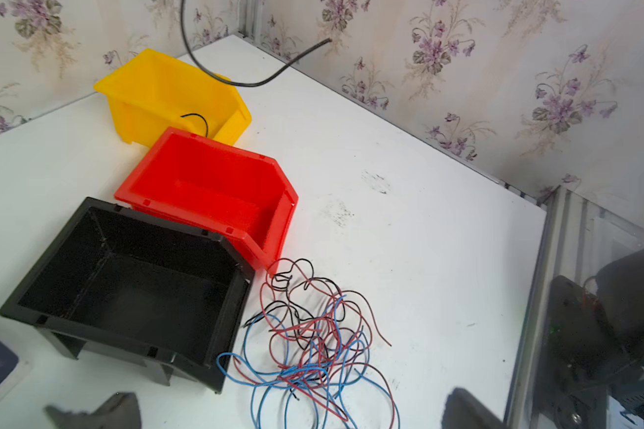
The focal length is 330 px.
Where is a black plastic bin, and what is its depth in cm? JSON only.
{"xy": [135, 290], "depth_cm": 35.8}
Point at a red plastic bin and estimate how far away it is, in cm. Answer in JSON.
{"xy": [200, 183], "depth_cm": 45.0}
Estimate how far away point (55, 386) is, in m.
0.297
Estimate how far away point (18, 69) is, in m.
0.457
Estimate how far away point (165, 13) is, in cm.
61.7
